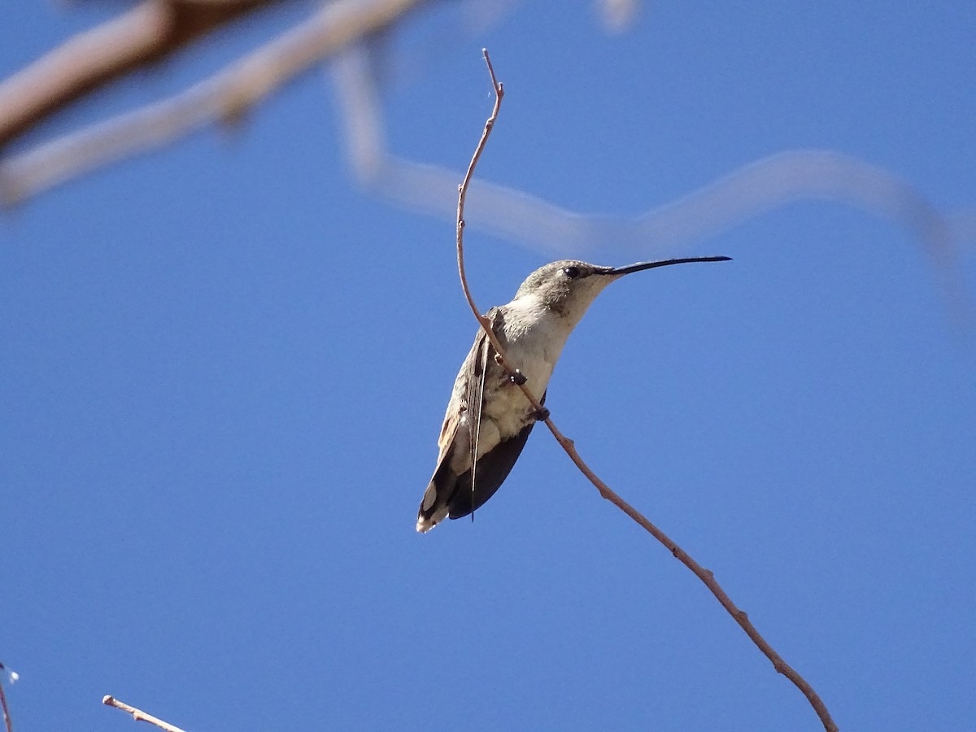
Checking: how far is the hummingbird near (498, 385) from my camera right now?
11.5 in from the camera.

